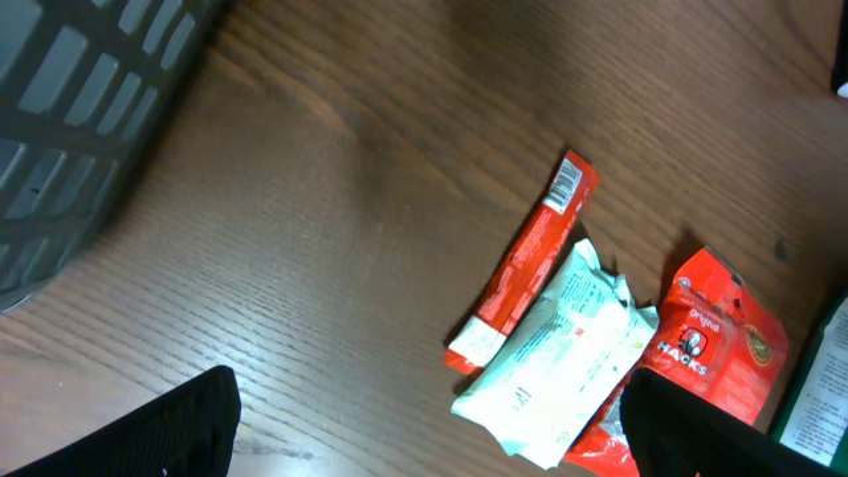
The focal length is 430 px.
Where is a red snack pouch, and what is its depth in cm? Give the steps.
Location: (522, 272)
Endpoints: (462, 371), (587, 164)
Apparent span = sqrt((587 - 462)^2 + (371 - 164)^2) = 242 px
Real span: about 15.3 cm
Distance from the camera = focal length * real span / apparent span = 430 * 15.3 / 242 = 27.2 cm
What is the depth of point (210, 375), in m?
0.086
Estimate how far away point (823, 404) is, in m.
0.316
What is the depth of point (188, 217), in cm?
24.0
